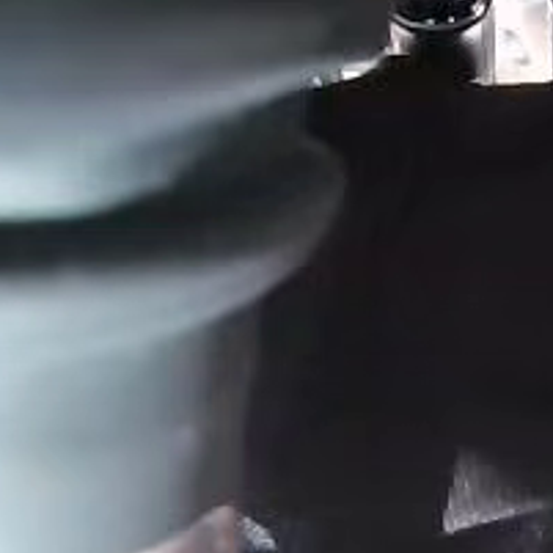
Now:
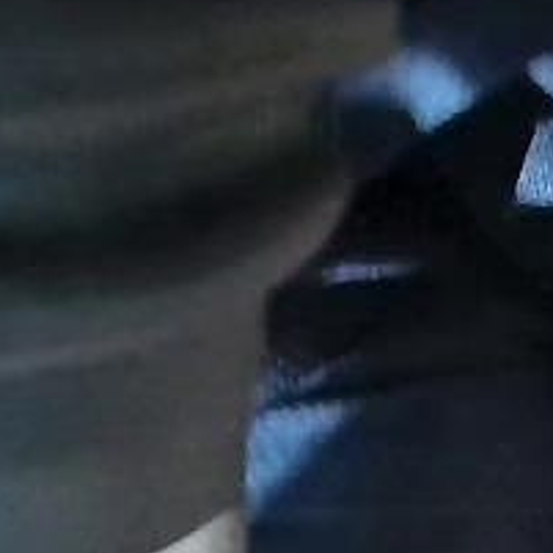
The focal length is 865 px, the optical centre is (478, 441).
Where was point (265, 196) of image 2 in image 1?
on the gripper
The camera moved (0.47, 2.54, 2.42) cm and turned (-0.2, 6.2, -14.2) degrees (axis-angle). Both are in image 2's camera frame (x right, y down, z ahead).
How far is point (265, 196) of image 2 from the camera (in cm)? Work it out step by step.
Same point in image 1: it moves with the camera, so can't triangulate
Depth by eye ≈ 6.0 cm
